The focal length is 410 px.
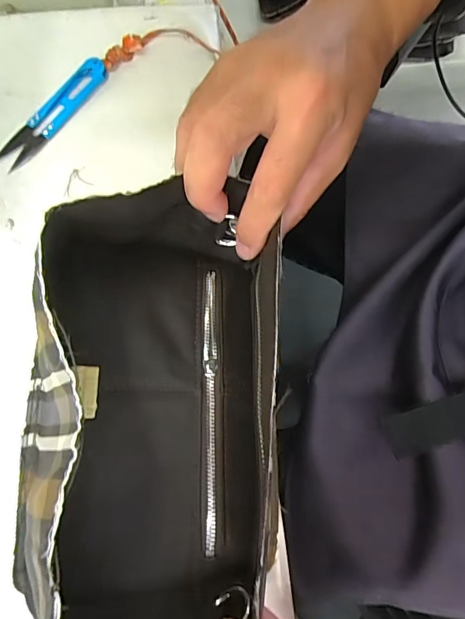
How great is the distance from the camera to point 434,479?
302 millimetres

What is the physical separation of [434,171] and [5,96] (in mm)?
385

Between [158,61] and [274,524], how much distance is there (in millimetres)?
329

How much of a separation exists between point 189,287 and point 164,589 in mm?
157

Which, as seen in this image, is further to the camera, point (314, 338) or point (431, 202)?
point (314, 338)

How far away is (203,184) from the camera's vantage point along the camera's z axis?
202 millimetres

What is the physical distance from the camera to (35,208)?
0.286 m

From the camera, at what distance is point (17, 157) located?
0.295m

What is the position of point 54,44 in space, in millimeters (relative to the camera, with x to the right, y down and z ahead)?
(-137, -205, 322)

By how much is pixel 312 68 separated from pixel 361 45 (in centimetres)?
4.2

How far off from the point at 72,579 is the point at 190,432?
0.083 metres

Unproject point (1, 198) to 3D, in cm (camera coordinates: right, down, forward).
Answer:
(-15.7, -7.6, 28.7)

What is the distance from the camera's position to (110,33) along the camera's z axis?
31.6 centimetres

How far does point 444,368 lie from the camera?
0.349 metres

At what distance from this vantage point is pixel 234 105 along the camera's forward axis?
18.7 centimetres

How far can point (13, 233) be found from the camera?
280mm

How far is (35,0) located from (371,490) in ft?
1.533

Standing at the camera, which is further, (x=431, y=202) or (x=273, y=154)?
(x=431, y=202)

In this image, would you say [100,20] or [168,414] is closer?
[168,414]

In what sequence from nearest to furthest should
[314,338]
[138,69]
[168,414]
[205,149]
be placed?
[205,149] → [168,414] → [138,69] → [314,338]

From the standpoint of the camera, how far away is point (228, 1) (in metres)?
0.653

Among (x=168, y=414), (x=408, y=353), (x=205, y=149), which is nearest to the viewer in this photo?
(x=205, y=149)

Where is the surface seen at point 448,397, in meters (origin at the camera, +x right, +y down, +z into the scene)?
(0.169, 0.069, 0.319)
